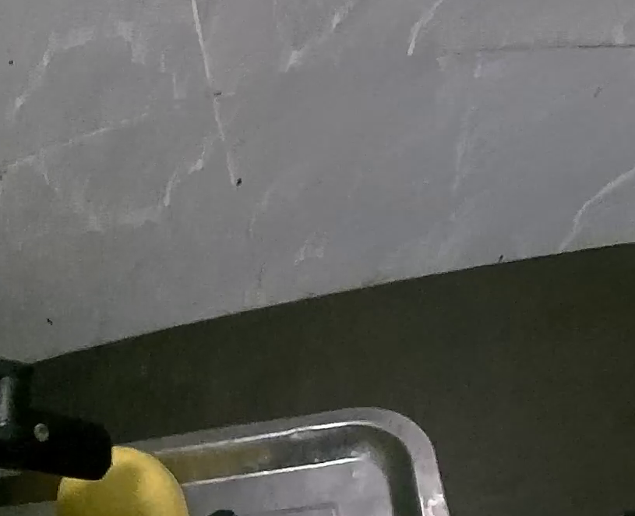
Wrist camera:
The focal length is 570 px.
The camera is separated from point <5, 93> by 0.31m.
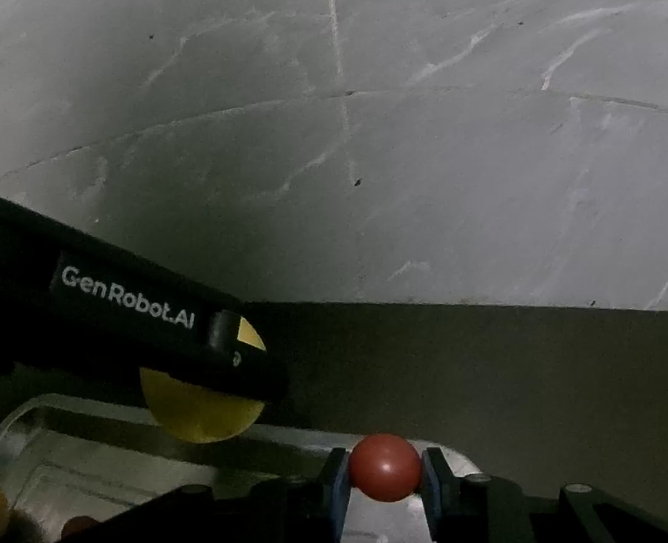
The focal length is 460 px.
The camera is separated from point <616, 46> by 0.19m.
